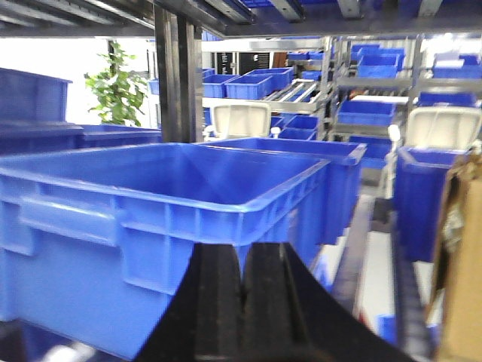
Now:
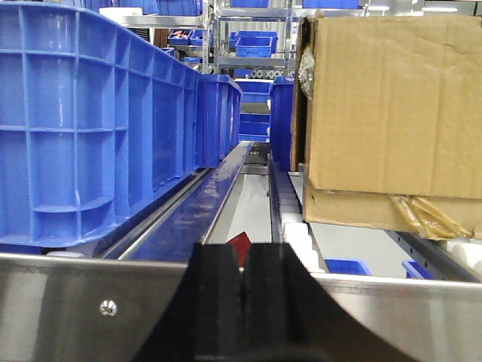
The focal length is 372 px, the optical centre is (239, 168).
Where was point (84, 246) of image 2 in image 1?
out of view
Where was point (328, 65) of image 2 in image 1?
[480, 231]
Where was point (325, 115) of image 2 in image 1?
[472, 281]
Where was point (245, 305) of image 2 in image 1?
on the gripper
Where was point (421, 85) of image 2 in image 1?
out of view
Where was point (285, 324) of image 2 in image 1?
on the gripper
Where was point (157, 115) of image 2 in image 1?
[289, 234]
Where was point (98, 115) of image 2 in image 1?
hidden
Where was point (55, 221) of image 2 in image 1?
out of view
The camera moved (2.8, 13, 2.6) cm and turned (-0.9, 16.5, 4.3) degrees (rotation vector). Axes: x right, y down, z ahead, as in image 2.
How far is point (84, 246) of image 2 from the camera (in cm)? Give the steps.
Match in image 1: out of view, so can't triangulate
Estimated depth ≈ 27.2 cm
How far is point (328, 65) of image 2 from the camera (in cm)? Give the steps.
Match in image 1: (480, 231)
Lens distortion: small
With the camera's turn undone = (480, 231) rotated by (0.9, -16.5, -4.3) degrees = (352, 205)
Parallax in y = 205 − 65 = 140 px
Pixels from centre = 205 − 168 = 37 px
Depth = (focal length × move down − pixels from centre × move ahead) / parallax = (372 × 13 − 37 × 2.6) / 140 = (4836 − 96.2) / 140 = 4739.8 / 140 = 33.9 cm
